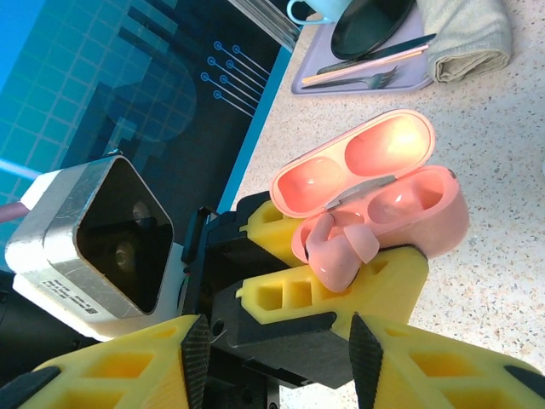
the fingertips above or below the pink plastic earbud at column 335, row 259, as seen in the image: below
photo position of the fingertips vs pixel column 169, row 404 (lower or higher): higher
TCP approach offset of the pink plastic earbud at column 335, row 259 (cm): 1.5
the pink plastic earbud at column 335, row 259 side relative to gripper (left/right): right
